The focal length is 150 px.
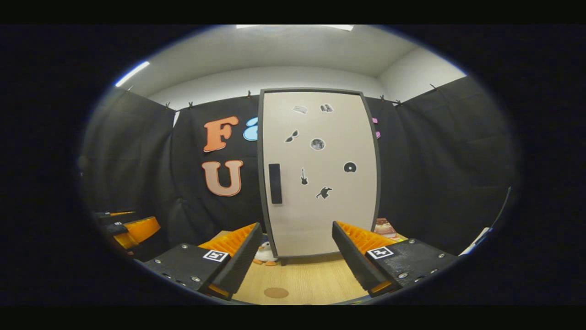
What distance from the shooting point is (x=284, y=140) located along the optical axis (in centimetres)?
46.5

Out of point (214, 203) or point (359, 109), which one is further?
point (214, 203)

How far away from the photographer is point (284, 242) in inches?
18.77

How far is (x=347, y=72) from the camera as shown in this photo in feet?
5.600

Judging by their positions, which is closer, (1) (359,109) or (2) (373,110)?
(1) (359,109)

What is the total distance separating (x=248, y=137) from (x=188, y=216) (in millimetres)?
924

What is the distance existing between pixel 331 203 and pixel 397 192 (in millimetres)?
944

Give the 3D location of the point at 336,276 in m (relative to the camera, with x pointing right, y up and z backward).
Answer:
(0.193, -0.552, -0.464)

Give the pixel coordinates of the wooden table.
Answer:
(311,279)

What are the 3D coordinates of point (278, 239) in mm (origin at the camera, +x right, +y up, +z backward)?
(-58, -298, -476)

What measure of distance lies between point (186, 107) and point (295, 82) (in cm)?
137.0

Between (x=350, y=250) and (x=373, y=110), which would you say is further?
(x=373, y=110)

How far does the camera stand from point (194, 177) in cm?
100.4

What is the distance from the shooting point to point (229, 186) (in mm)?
1011

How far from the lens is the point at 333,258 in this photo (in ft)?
1.951

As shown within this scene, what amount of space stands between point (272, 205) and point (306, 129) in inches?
12.13

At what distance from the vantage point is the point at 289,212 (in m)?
0.462

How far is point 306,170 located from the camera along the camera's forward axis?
462mm
